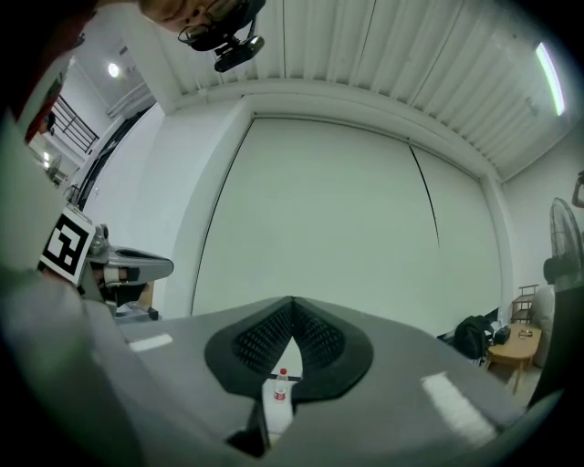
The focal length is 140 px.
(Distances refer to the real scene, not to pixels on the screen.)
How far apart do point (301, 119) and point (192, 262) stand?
1475mm

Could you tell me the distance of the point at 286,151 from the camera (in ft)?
3.157

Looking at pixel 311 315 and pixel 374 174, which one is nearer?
pixel 311 315

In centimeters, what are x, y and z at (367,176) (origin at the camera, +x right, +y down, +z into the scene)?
(54.6, -39.8, 88.8)

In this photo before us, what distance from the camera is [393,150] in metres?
0.981

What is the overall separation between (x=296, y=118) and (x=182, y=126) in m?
1.117

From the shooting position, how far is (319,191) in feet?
2.806

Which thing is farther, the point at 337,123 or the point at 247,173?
the point at 337,123

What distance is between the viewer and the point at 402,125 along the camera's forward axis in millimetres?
933

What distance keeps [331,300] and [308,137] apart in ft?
3.942

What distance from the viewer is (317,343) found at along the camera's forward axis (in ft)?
0.246

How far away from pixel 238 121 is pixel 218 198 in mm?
691

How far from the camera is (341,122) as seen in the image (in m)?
1.055

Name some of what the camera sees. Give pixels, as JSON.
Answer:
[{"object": "small bottle", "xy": [281, 384]}]

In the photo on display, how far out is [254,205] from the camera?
2.744ft

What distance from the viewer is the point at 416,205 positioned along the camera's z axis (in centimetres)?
81.8

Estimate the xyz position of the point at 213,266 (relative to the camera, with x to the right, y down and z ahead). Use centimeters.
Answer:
(-46.5, 21.0, 73.4)

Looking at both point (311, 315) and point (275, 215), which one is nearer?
point (311, 315)
